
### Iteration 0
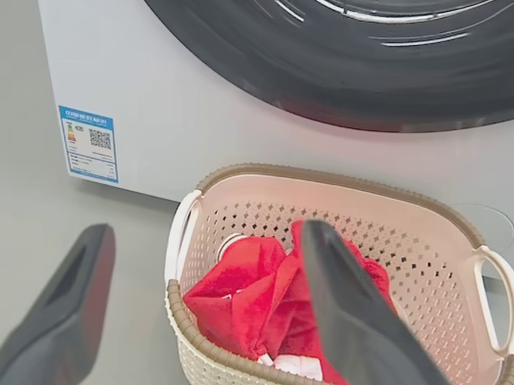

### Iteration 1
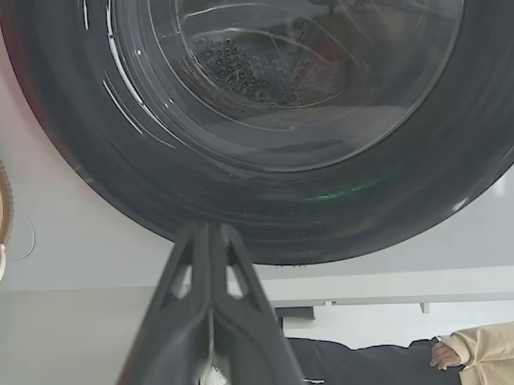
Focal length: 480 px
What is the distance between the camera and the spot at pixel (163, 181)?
~47.4 cm
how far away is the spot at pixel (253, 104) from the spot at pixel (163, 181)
~12.3 cm
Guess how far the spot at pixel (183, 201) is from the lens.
~48.1 cm
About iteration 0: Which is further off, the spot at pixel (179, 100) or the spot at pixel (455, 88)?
The spot at pixel (179, 100)
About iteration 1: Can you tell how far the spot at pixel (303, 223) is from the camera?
~49.1 cm
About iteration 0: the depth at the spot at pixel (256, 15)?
~40.6 cm
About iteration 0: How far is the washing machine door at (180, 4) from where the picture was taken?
~40.3 cm
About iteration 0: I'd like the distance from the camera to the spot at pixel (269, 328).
~43.6 cm
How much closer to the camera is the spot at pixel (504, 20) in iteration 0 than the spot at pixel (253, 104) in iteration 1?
12.4 cm
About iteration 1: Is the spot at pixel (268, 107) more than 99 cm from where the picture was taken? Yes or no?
No
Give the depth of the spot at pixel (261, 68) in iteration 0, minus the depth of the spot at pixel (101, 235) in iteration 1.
-12.8 cm
